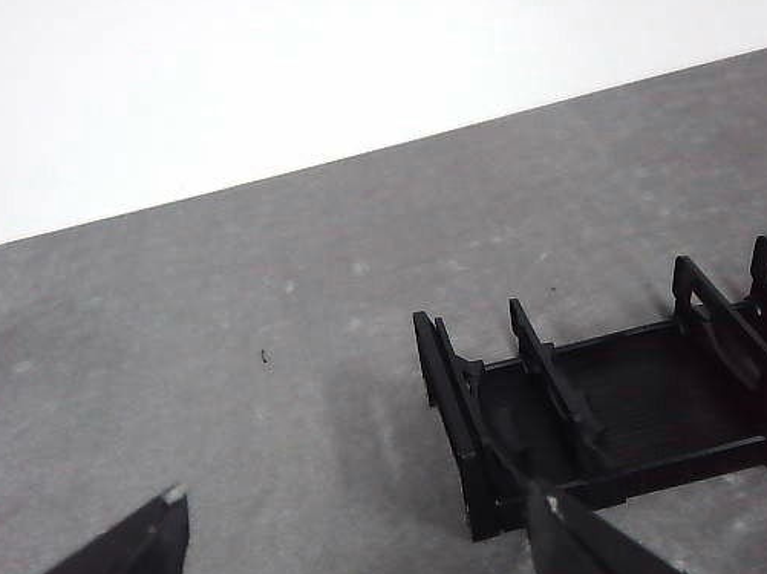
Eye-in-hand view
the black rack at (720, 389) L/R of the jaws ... Right.
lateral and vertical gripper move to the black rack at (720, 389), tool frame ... Right 0.224 m; down 0.112 m.
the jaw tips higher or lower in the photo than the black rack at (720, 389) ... Lower.
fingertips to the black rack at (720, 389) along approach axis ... 0.292 m.
